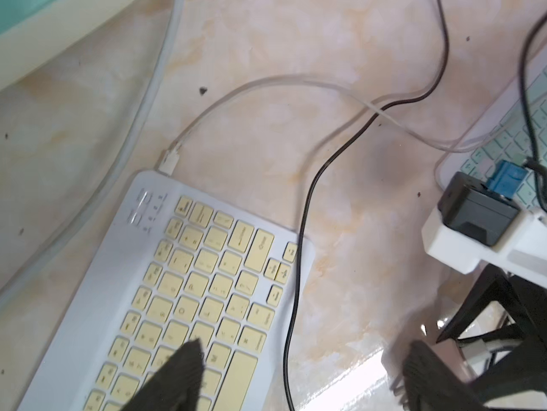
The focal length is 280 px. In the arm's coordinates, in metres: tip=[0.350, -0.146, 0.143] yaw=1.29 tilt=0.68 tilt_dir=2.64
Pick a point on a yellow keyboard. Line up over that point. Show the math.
Yellow keyboard: at (190, 273)
Spot straight below the gripper: (270, 302)
Gap right in the image ~ -0.059 m
Gap up in the image ~ 0.021 m
Image right, in the arm's axes = (cos(yaw), sin(yaw)) = (cos(1.29), sin(1.29)) = (0.277, 0.961)
Image up, in the arm's axes = (-sin(yaw), cos(yaw)) = (-0.961, 0.277)
Move = gap right * image right + gap up * image up = -0.059 * (0.277, 0.961) + 0.021 * (-0.961, 0.277) = (-0.037, -0.051) m
Target = tip + move = (0.350, -0.146) + (-0.037, -0.051) = (0.313, -0.197) m
Length of the move = sqrt((-0.037)**2 + (-0.051)**2) = 0.063 m
Lined up before moving (within 0.02 m)? 0.063 >= 0.02, so no
